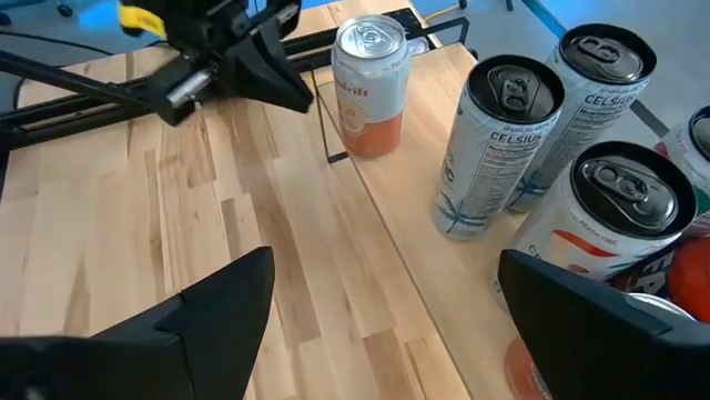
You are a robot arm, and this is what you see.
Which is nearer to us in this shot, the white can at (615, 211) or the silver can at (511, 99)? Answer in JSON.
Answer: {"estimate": "white can"}
